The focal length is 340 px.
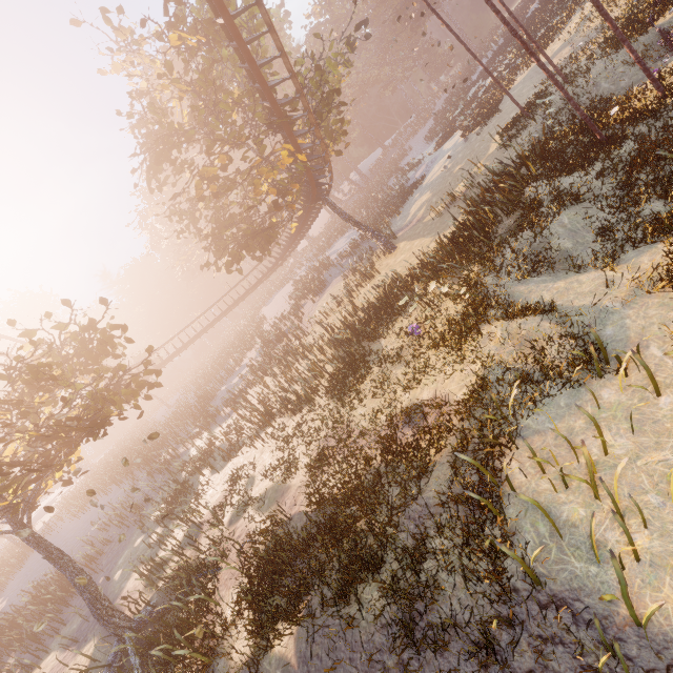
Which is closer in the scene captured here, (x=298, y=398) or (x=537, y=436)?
(x=537, y=436)

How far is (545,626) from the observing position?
4.78 m

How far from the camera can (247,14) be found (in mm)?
19453

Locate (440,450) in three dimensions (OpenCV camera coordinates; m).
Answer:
(2.63, 2.90, 8.55)

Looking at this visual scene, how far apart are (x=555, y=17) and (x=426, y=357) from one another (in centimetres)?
3448

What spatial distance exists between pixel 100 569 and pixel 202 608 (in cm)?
1120

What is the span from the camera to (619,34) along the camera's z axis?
11.5 m

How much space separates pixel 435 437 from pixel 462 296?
6471mm

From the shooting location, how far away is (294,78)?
1536 cm

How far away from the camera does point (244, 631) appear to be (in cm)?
854

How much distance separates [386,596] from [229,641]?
5.42m

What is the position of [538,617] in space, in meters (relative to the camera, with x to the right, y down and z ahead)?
(2.94, 4.09, 4.89)

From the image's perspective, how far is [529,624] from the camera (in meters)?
4.91

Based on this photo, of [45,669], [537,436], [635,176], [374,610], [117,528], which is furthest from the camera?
[117,528]

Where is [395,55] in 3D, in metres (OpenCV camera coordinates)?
(13.45, -63.69, 76.19)

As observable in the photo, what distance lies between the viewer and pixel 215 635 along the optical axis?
934 centimetres

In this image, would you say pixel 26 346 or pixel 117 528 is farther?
pixel 117 528

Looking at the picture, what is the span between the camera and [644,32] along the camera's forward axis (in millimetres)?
14828

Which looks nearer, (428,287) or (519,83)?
(428,287)

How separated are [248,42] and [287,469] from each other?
56.6 feet

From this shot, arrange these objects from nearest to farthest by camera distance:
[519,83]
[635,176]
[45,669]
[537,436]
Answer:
[537,436]
[635,176]
[45,669]
[519,83]

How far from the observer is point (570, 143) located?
1455 centimetres

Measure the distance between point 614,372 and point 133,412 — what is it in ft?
251
